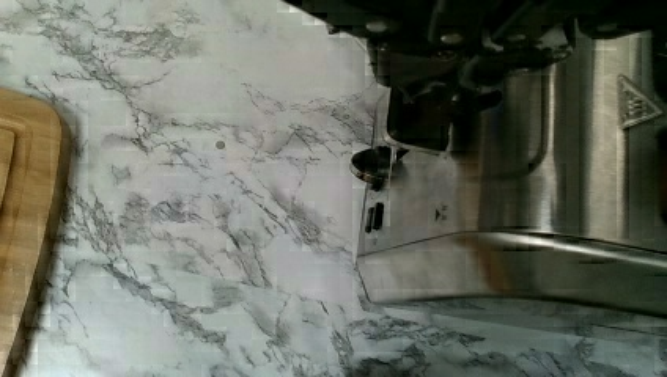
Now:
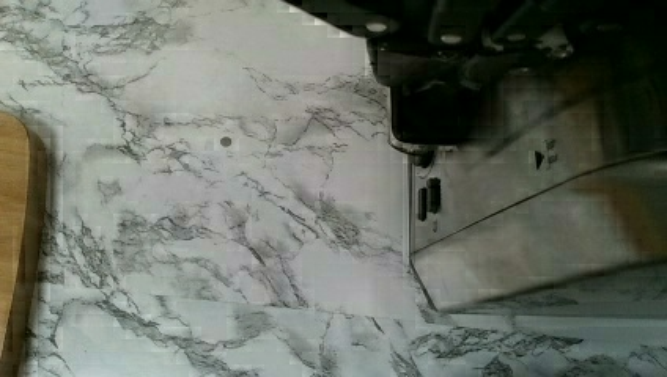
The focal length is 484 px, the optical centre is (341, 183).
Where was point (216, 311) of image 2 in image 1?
[197, 283]
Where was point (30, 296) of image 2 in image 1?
[50, 254]
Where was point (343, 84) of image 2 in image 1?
[323, 107]
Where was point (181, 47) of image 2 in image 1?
[192, 60]
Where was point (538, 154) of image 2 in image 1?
[437, 211]
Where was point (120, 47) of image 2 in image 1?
[140, 53]
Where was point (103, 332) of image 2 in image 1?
[105, 288]
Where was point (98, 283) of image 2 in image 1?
[105, 249]
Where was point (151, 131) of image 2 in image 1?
[160, 128]
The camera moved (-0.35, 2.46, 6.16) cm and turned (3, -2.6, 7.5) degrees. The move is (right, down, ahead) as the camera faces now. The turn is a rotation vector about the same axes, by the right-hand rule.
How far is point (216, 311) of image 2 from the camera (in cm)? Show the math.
Same point in image 1: (197, 283)
Lens distortion: small
Without the rotation = (197, 283) rotated by (-3, 2.6, -7.5) degrees = (235, 325)
Shift in x = 235 - 216 = 19 px
Pixels from centre = 235 - 341 = -106 px
Depth = (focal length * move right - pixels from centre * move ahead) / shift = (484 * (-0.35) - (-106) * 6.16) / 19 = (-169.4 - (-652.96)) / 19 = 483.56 / 19 = 25.5 cm
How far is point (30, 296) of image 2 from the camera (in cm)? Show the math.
Same point in image 1: (50, 254)
Lens distortion: small
Without the rotation = (50, 254) rotated by (-3, 2.6, -7.5) degrees = (89, 313)
Shift in x = 89 - 30 = 59 px
Pixels from centre = 89 - 341 = -252 px
Depth = (focal length * move right - pixels from centre * move ahead) / shift = (484 * (-0.35) - (-252) * 6.16) / 59 = (-169.4 - (-1552.32)) / 59 = 1382.92 / 59 = 23.4 cm
